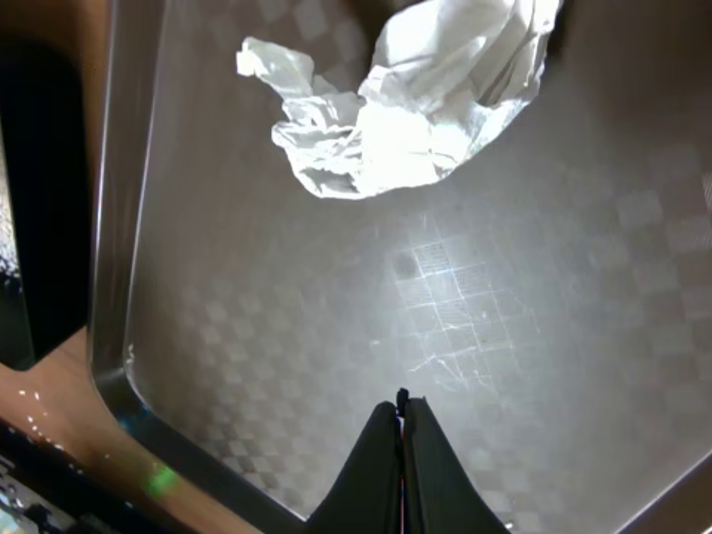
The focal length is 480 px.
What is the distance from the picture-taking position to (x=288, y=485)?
291 millimetres

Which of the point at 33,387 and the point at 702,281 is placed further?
the point at 33,387

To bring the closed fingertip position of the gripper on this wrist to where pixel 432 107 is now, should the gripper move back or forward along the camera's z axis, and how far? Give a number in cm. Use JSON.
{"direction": "forward", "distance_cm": 3.6}

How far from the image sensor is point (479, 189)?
173 millimetres

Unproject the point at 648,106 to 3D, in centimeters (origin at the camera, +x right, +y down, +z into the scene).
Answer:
(9.0, -5.0, 14.1)

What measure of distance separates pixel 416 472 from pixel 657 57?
0.140m

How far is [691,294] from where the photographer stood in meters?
0.155

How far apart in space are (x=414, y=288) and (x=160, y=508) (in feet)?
0.987

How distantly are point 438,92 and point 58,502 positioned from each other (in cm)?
42.4

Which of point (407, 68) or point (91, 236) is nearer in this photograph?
point (407, 68)

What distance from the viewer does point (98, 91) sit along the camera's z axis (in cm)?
23.8

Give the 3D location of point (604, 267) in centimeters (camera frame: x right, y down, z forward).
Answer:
(8.8, 0.0, 16.4)

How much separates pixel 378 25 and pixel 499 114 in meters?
0.062

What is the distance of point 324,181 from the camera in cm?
15.1

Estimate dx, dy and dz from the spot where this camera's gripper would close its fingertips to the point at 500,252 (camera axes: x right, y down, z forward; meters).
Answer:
(0.048, -0.040, 0.084)

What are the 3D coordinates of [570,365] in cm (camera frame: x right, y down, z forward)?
(8.5, 3.9, 18.4)

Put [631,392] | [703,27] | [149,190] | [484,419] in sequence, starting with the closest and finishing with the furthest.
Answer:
[703,27] → [631,392] → [484,419] → [149,190]

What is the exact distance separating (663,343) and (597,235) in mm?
47

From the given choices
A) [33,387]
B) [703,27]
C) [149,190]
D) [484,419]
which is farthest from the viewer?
[33,387]

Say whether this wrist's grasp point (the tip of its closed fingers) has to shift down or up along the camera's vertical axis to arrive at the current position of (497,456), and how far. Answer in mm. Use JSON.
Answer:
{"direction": "down", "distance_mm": 52}

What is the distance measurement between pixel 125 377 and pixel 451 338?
8.79 inches

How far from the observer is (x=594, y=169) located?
0.154 metres

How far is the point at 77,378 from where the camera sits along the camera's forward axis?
352 mm

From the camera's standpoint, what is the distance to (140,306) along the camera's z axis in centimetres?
28.5

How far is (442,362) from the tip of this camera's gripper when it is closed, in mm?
119

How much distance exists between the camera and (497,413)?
0.678 ft
